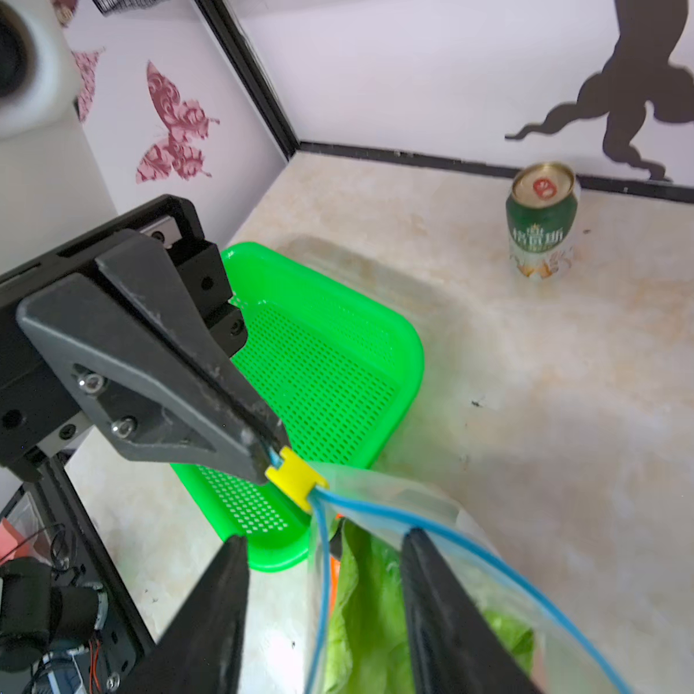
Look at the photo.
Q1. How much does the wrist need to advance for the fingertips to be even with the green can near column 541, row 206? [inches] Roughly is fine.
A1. 12 in along the approach axis.

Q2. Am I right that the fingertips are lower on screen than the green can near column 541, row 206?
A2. Yes.

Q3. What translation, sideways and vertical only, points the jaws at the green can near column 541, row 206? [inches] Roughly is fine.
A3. Slide 8 in right and 1 in up.

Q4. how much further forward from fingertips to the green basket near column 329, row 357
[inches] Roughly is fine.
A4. Around 15 in to go.

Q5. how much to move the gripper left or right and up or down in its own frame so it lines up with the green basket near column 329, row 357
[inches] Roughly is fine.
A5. Move 1 in right and 7 in down.

